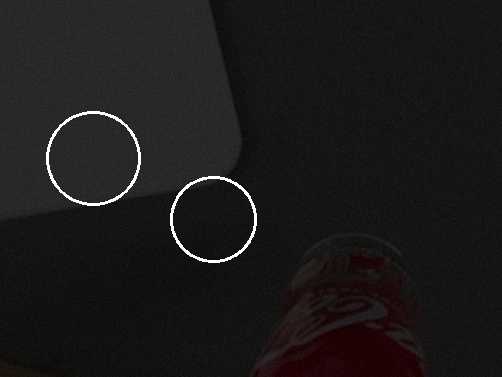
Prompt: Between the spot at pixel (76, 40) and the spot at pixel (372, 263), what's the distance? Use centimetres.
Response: approximately 31.7 cm

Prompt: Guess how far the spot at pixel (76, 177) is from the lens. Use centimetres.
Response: approximately 53.1 cm

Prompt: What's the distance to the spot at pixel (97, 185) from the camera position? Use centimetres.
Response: approximately 53.1 cm

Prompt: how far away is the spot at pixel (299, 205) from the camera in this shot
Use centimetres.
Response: approximately 51.8 cm

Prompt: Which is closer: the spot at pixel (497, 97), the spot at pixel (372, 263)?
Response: the spot at pixel (372, 263)

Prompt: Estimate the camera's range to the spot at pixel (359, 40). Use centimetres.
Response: approximately 47.6 cm

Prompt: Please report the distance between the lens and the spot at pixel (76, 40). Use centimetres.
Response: approximately 49.9 cm

